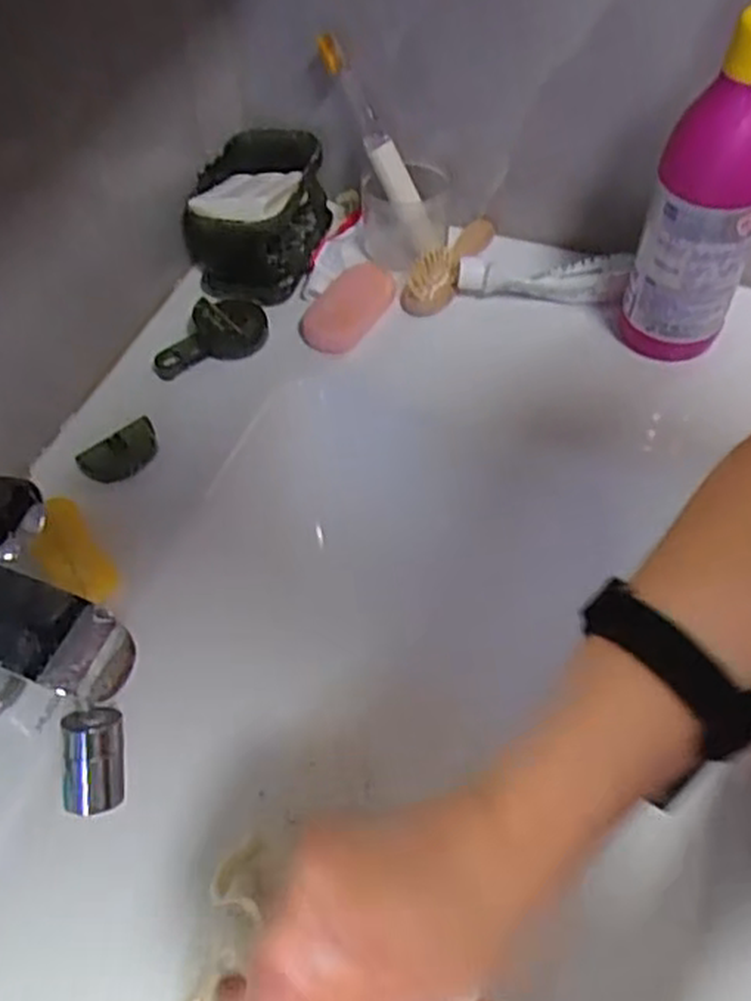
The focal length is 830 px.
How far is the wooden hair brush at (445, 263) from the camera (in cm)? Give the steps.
Edge pixels: (481, 217), (413, 316)
True size across the line of sight ≈ 10.0 cm
Size in the image = √((481 − 413)² + (316 − 217)²) = 120 px
Distance from the camera = focal length × true size ÷ size in the image = 830 × 10.0 ÷ 120 = 69.2 cm
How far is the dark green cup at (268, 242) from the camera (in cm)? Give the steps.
Edge pixels: (266, 128), (266, 306)
True size across the line of sight ≈ 15.0 cm
Size in the image = 306 − 128 = 178 px
Distance from the camera = focal length × true size ÷ size in the image = 830 × 15.0 ÷ 178 = 69.9 cm
